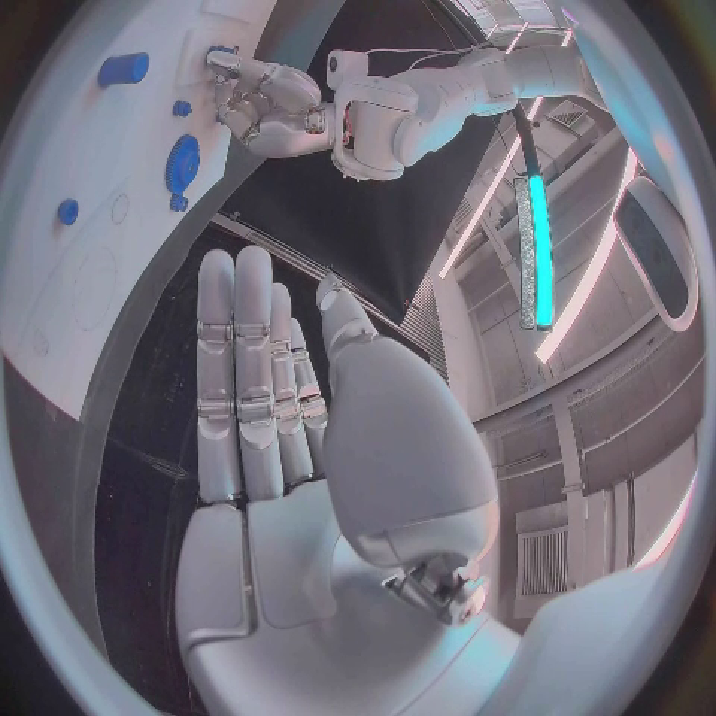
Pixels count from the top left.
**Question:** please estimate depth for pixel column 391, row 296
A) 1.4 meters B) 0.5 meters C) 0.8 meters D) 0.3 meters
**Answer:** A

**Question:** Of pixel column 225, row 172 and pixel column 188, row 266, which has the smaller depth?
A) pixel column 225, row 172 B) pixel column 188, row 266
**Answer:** A

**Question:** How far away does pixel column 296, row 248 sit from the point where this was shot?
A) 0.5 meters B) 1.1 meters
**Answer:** B

